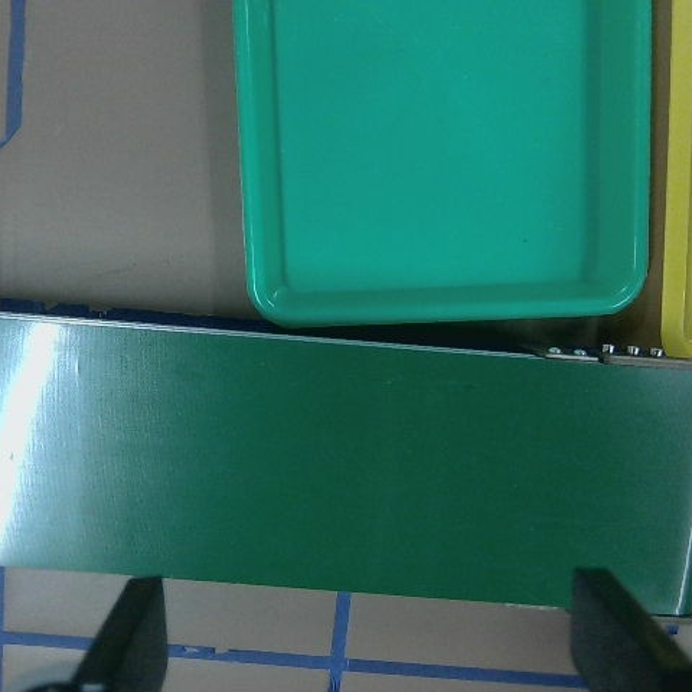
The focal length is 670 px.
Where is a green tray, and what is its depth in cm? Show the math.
Pixel: (444, 152)
Edges: (242, 162), (648, 162)
Size in the image = 648 - 242 = 406 px
True size: about 24.9 cm
Depth = focal length * true size / size in the image = 670 * 24.9 / 406 = 41.1 cm
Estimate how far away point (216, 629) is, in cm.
47.8
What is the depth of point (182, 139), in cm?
43.6
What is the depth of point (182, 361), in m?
0.385
